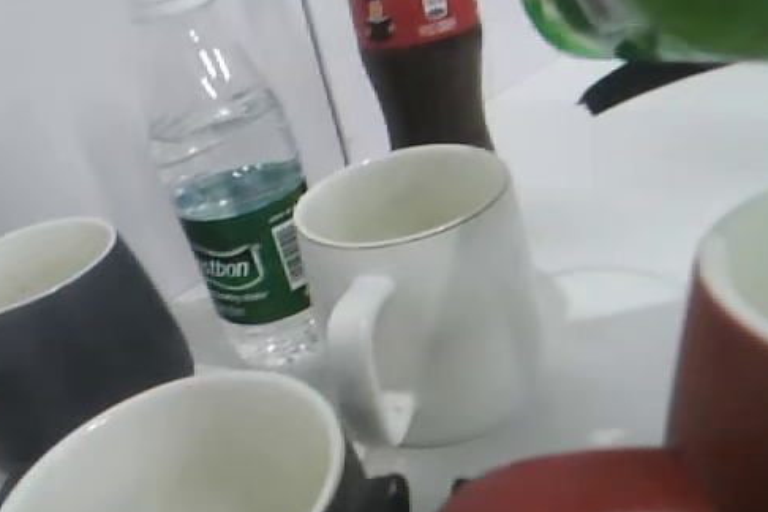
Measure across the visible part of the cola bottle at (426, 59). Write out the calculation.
Real span ≈ 5.5 cm
Opposite edges: (364, 65), (480, 55)
Span in pixels = √((480 − 364)² + (65 − 55)²) = 116 px
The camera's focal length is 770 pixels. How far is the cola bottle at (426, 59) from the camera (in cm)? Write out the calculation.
Depth = focal length × real span / span in pixels = 770 × 5.5 / 116 = 36.5 cm
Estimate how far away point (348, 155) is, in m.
0.517
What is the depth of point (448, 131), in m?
0.379
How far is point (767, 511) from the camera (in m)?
0.067
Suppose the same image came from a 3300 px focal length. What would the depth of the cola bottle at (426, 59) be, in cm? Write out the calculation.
Depth = focal length × real span / span in pixels = 3300 × 5.5 / 116 = 156.5 cm
